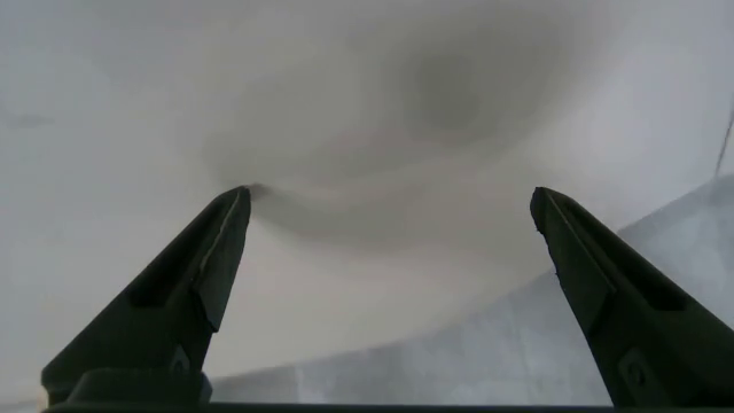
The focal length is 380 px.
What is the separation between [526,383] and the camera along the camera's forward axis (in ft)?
1.88

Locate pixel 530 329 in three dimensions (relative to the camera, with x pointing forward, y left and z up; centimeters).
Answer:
(58.3, -26.0, -19.7)

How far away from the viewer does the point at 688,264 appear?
1.536ft

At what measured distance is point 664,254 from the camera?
1.604 ft

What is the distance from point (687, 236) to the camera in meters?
0.47

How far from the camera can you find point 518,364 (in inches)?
23.07

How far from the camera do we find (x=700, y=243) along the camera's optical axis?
0.46m

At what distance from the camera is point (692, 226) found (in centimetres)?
47.4

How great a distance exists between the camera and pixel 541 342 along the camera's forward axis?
22.38 inches

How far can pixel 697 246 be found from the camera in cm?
46.5
